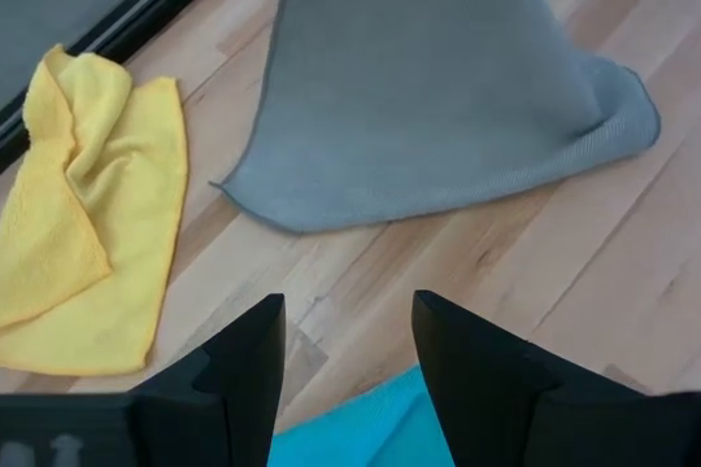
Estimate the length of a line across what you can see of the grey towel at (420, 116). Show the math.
Physical size ≈ 29.7 cm
Endpoints: (257, 116), (657, 116)
Size in pixels = 657 - 257 = 400 px
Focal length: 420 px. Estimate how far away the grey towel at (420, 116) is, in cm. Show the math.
Distance = focal length * physical size / size in pixels = 420 * 29.7 / 400 = 31.2 cm
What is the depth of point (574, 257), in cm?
28.2
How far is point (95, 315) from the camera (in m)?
0.331
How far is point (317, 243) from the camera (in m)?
0.321
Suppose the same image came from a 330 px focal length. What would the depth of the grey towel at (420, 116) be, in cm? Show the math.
Distance = focal length * physical size / size in pixels = 330 * 29.7 / 400 = 24.5 cm
